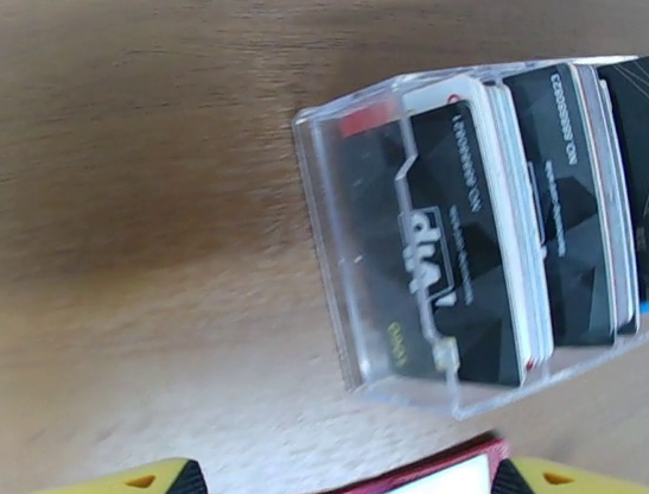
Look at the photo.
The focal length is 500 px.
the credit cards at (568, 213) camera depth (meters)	0.14
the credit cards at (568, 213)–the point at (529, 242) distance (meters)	0.02
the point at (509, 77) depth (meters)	0.14
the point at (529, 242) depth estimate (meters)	0.13
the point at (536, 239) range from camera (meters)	0.14
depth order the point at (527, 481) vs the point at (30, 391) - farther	point at (30, 391)
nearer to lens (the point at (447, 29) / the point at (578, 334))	point at (578, 334)
